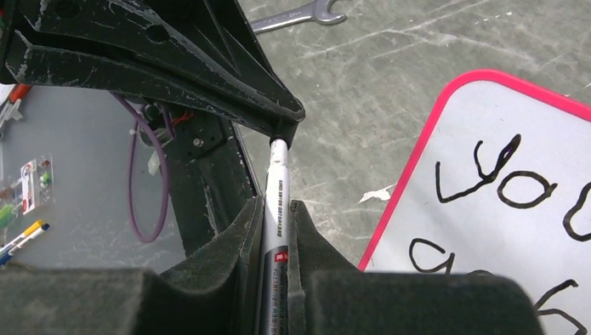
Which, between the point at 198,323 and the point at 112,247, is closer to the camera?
the point at 198,323

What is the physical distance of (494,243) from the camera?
0.216 meters

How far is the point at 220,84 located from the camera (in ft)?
0.556

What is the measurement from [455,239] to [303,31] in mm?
335

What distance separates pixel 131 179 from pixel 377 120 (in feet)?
1.210

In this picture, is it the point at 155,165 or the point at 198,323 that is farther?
the point at 155,165

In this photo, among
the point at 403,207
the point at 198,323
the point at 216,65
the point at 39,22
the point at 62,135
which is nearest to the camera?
the point at 198,323

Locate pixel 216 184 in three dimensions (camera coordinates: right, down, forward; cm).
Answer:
(-10.1, 2.2, 47.3)

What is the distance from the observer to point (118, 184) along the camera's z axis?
21.80 inches

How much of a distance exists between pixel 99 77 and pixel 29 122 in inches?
27.80

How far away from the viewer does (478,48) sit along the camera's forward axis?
0.370 meters

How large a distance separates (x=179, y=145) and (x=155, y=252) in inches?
5.82

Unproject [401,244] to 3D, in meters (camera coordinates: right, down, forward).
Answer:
(0.075, 0.054, 0.261)

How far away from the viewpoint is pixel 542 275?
0.202 meters

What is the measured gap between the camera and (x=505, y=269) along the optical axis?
0.215 meters

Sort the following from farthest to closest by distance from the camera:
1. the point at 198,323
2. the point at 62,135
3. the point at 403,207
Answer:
the point at 62,135, the point at 403,207, the point at 198,323

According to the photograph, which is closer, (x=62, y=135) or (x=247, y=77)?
(x=247, y=77)

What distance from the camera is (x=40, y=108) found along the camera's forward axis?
27.66 inches

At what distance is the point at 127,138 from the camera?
1.864ft

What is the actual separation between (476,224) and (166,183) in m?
0.328

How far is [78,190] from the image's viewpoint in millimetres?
593

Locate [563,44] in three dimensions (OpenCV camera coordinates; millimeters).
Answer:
(247, -113, 337)

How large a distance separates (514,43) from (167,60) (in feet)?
1.121
